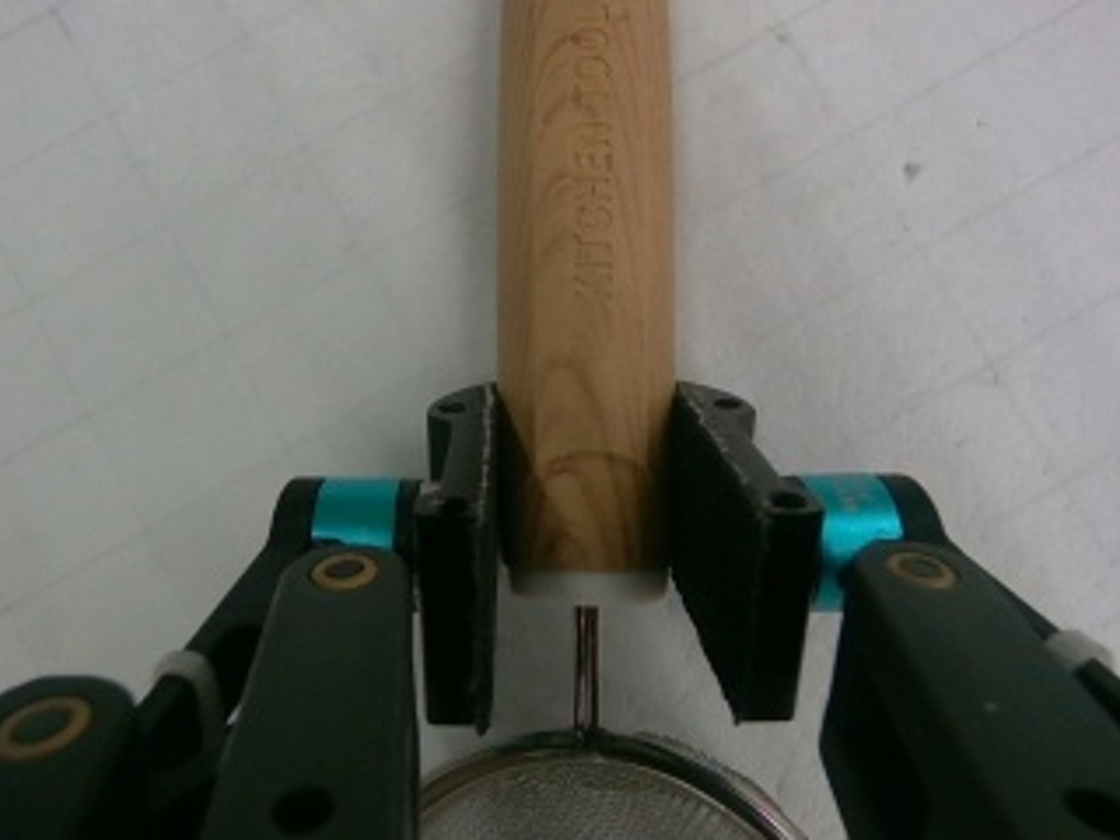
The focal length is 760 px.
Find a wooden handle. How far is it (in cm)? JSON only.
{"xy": [582, 120], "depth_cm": 8.7}
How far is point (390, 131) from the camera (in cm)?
11.5
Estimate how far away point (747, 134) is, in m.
0.113
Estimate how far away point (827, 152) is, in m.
0.113
